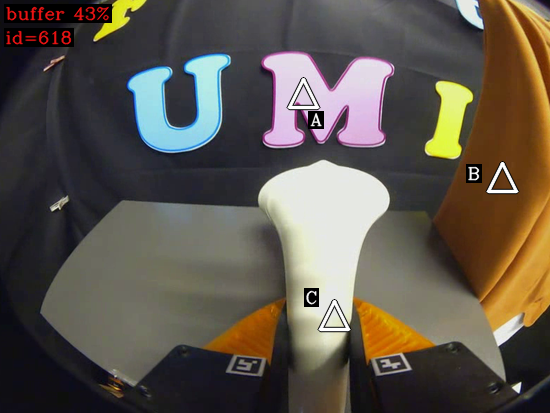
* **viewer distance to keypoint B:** 4.6 inches
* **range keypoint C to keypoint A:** 23.4 inches
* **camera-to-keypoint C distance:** 4.1 inches
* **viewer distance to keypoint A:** 21.1 inches
